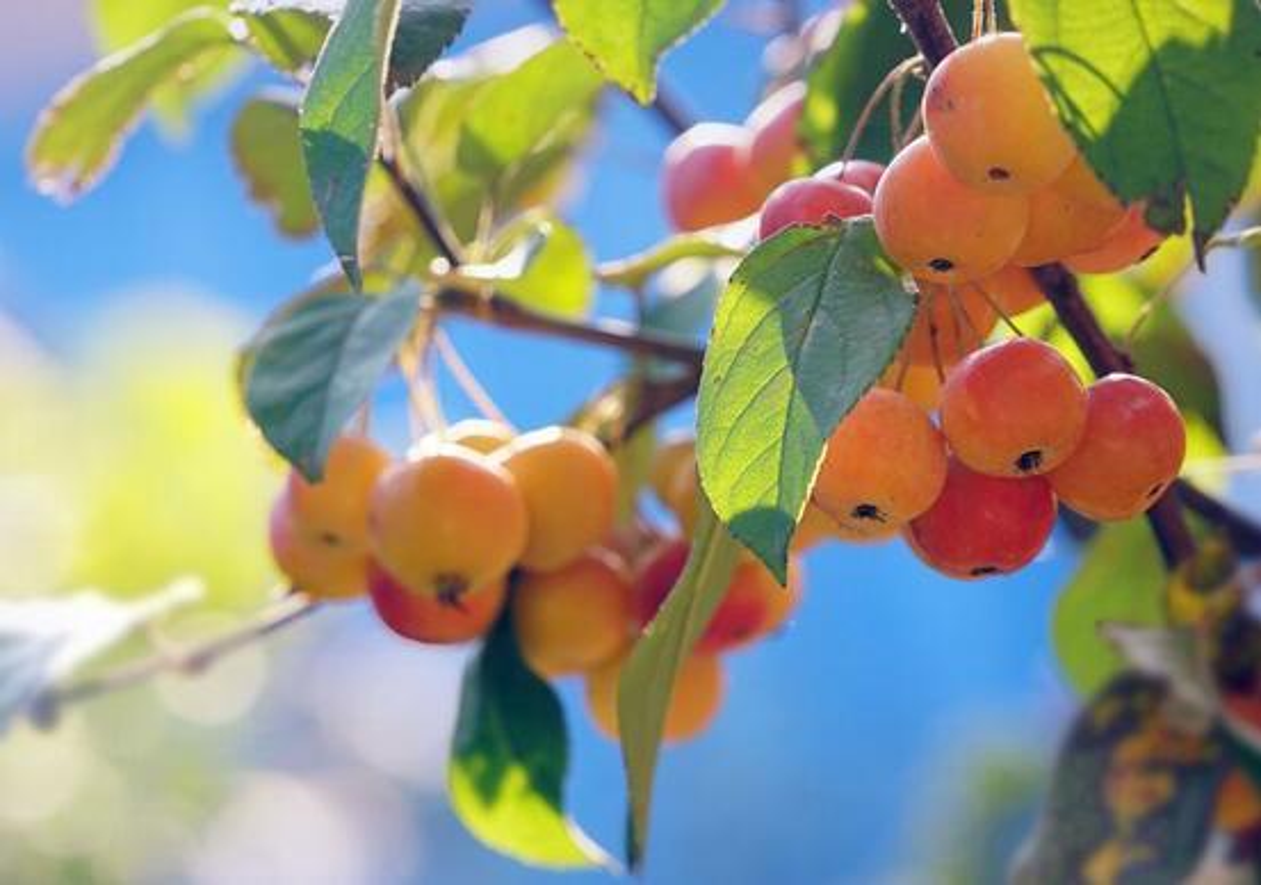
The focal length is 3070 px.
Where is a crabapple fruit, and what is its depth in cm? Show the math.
Position in the image: (1013, 409)
Edges: (942, 425), (1084, 393)
Size in the image = sqrt((1084 - 942)**2 + (425 - 393)**2) = 146 px
Physical size ~ 2.3 cm
Depth = focal length * physical size / size in the image = 3070 * 2.3 / 146 = 48.4 cm
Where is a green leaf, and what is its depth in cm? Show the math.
Position in the image: (664, 664)
Edges: (628, 861), (710, 509)
Size in the image = sqrt((710 - 628)**2 + (861 - 509)**2) = 361 px
Physical size ~ 6.5 cm
Depth = focal length * physical size / size in the image = 3070 * 6.5 / 361 = 55.3 cm
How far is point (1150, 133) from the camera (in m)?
0.46
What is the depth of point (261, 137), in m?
0.74
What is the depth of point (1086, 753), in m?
0.69
